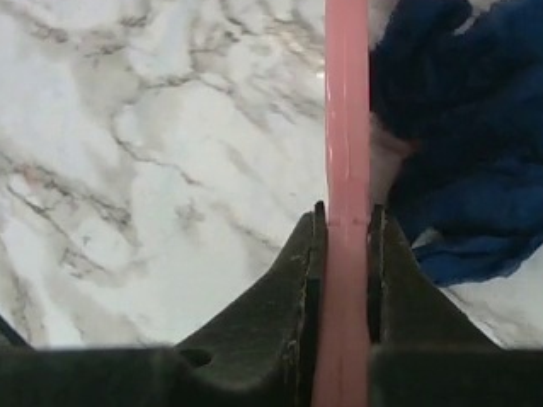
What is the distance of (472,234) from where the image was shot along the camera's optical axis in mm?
248

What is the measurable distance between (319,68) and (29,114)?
173 millimetres

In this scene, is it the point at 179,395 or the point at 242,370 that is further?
the point at 242,370

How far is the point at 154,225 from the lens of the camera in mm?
345

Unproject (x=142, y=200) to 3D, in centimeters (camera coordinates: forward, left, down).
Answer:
(34.5, 6.2, -0.2)

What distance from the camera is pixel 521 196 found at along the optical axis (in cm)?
23.1

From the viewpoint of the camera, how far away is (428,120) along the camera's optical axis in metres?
0.250

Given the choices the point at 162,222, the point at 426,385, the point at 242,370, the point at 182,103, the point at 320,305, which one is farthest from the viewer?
the point at 162,222

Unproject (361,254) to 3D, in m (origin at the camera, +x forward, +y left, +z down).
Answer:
(0.116, -0.016, 0.009)

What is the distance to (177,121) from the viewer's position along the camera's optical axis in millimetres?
321

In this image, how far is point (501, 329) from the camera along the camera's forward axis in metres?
0.263

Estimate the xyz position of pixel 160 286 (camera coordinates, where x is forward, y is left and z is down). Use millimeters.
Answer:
(352, 54, 41)

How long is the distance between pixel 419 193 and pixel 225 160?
9.6cm

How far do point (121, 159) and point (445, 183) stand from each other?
168mm

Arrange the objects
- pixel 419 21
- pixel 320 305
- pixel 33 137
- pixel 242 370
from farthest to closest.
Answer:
pixel 33 137, pixel 419 21, pixel 320 305, pixel 242 370

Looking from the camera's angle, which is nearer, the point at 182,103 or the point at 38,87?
the point at 182,103

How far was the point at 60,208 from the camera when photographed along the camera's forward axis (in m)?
0.376

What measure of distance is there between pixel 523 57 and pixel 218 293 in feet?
0.602

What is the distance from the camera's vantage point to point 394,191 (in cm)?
26.5

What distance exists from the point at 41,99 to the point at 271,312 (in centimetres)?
30.4

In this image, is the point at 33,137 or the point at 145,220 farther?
the point at 33,137

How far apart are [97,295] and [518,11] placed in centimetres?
26.3

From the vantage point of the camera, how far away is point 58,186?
372 mm
